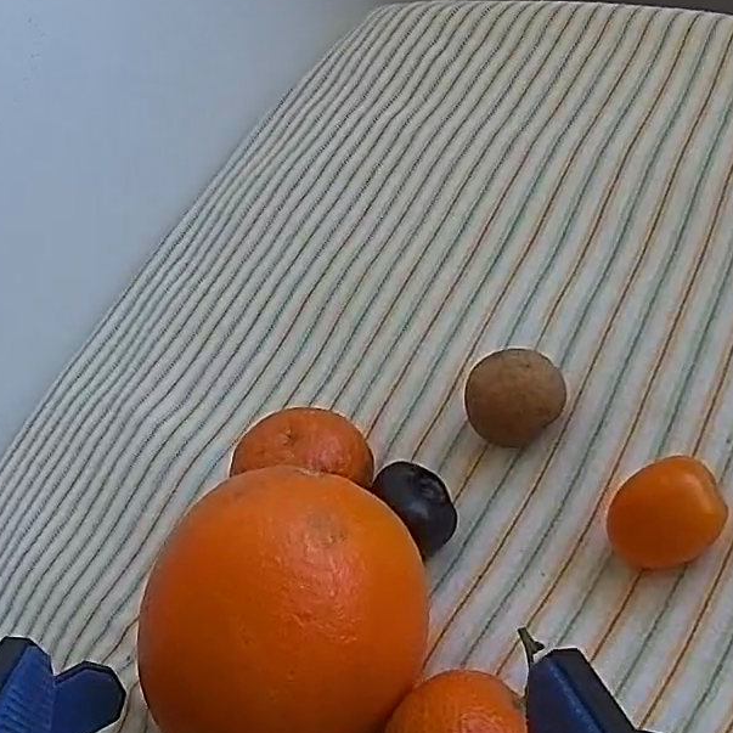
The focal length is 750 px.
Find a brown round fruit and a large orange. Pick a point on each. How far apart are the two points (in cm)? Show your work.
Brown round fruit: at (516, 389), depth ~ 17.9 cm
Large orange: at (286, 592), depth ~ 14.1 cm
Offset across the image ~ 7.1 cm
Depth offset = 17.9 - 14.1 = 3.8 cm
Distance = sqrt(offset across the image**2 + depth offset**2) = sqrt(7.1**2 + 3.8**2) = 8.1 cm
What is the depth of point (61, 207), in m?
0.306
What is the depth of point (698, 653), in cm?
14.1
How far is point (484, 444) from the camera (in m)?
0.198
